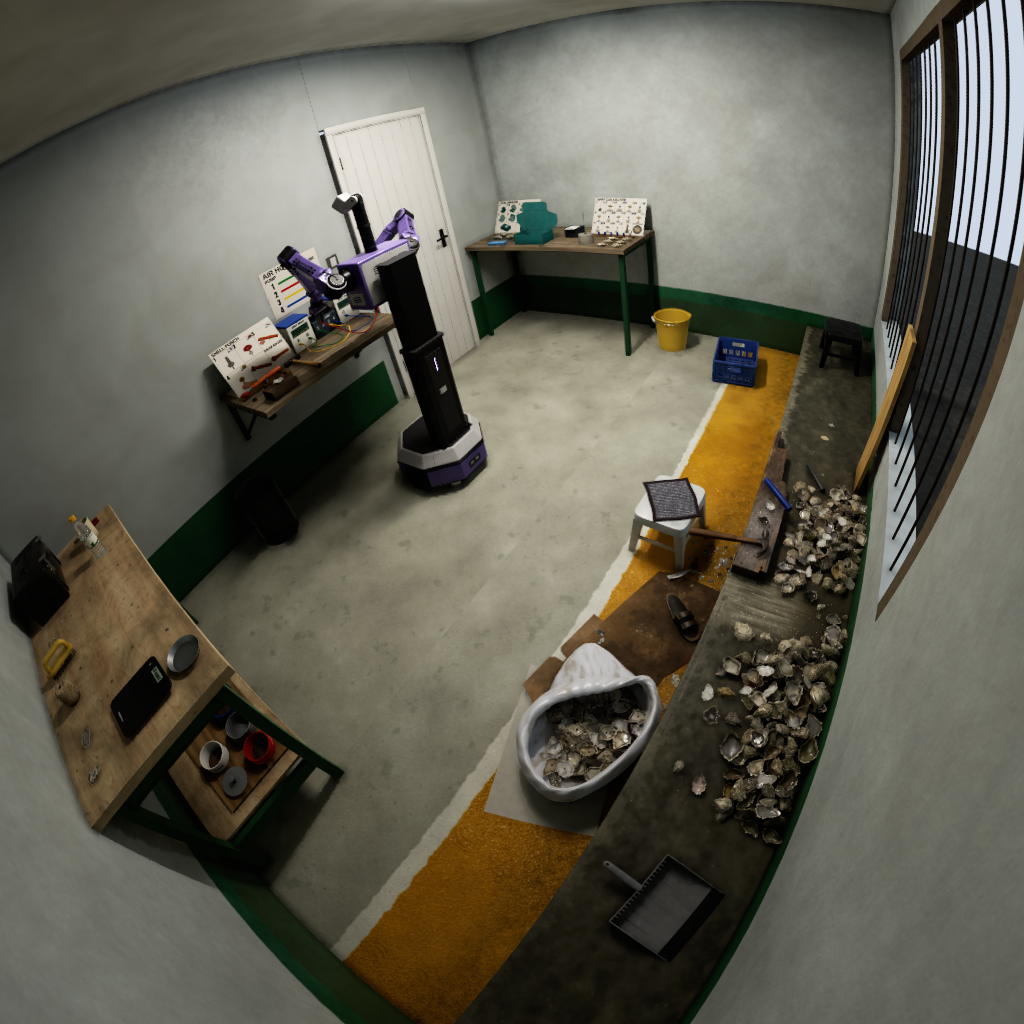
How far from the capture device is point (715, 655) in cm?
151.5

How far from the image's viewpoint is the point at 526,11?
2000mm

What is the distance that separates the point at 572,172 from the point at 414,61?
4.946 feet

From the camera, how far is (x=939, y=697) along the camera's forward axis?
0.54 metres

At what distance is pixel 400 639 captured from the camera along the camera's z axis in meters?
2.11

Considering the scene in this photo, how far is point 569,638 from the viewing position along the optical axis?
1966mm

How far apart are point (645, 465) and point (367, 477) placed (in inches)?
65.79

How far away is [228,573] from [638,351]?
3.23 metres

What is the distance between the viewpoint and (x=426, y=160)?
2.90 meters

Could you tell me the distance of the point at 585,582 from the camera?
7.075 ft

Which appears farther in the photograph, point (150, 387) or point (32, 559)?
point (150, 387)

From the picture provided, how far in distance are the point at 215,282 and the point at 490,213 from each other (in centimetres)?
247.0

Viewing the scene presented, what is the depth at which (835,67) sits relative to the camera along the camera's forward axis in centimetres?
163.7

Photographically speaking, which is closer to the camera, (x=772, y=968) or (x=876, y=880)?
(x=876, y=880)

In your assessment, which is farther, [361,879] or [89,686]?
[361,879]

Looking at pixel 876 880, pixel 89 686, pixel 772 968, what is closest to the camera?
pixel 876 880

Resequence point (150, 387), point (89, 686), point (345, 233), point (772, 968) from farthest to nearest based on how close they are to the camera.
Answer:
point (345, 233), point (150, 387), point (89, 686), point (772, 968)

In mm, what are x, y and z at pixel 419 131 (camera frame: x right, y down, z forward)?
(-654, -2691, 2741)

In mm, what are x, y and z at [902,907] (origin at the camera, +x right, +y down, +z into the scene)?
(482, 488, 330)

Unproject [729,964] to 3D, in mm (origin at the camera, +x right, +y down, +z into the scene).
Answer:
(526, 1095, 757)

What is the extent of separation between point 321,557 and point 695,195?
11.247ft

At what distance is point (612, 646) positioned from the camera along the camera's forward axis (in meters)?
1.90

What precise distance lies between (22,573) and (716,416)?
368.5cm
